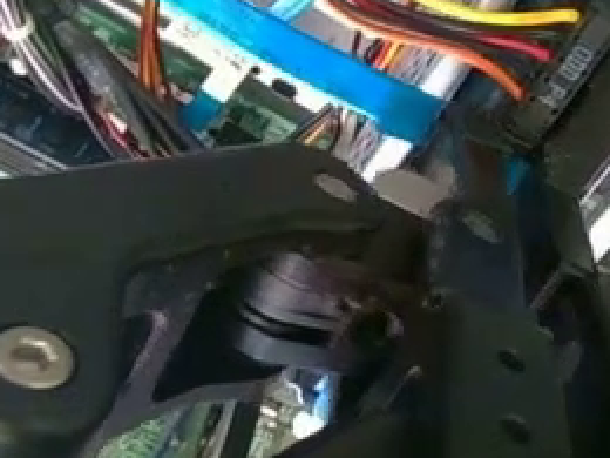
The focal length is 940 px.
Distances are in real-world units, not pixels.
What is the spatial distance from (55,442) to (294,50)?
113 mm

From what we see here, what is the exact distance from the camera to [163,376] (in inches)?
3.97

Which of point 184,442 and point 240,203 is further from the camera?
point 184,442

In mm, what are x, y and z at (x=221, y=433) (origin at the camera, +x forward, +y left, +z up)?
(321, 27, -69)

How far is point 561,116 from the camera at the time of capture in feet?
0.505

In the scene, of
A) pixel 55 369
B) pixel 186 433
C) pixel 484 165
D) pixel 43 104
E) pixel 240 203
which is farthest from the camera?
pixel 186 433

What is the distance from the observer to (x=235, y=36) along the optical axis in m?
0.173

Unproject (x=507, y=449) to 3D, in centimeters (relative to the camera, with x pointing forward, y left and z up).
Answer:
(7.7, -1.7, -1.9)

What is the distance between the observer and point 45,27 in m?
0.247

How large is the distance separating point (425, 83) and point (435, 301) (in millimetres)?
76

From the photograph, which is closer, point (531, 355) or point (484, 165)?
point (531, 355)

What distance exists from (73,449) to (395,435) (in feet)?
0.093

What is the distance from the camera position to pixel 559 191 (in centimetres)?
14.3

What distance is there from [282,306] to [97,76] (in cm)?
16.4

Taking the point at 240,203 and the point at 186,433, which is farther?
the point at 186,433

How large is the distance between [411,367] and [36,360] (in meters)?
0.037

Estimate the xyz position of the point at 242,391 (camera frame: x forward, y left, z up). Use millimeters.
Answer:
(109, 7, -19)

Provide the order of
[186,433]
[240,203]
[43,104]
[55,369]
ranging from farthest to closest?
[186,433] > [43,104] > [240,203] > [55,369]

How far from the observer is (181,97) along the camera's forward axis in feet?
0.886

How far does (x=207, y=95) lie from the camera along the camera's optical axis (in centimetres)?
26.5

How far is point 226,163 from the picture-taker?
10.7cm

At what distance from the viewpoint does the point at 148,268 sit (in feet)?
0.286
